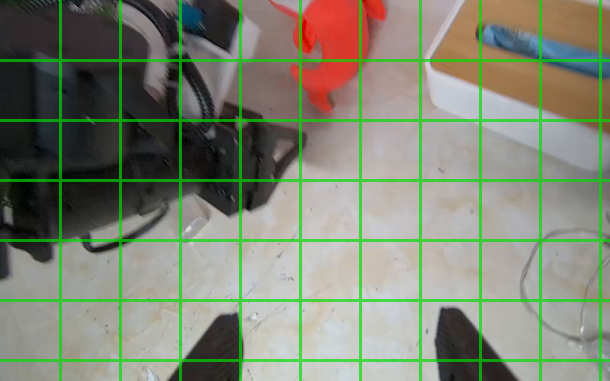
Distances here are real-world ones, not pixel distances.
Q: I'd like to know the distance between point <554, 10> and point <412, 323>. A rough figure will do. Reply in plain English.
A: 0.29 meters
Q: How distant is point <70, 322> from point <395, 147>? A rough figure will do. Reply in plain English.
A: About 0.41 meters.
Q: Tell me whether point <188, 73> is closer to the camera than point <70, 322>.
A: Yes
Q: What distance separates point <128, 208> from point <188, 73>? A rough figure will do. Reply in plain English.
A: Close to 0.09 meters.
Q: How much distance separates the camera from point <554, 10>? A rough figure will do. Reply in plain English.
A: I'd estimate 0.30 meters.
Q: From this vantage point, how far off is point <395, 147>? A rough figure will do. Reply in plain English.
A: It's roughly 0.38 meters from the lens.
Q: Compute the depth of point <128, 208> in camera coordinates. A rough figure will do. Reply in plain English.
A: Somewhere near 0.25 meters.
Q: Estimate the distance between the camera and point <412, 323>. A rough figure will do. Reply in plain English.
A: I'd say 0.33 meters.
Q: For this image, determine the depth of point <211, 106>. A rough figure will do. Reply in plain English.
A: The camera is 0.26 meters from point <211, 106>.
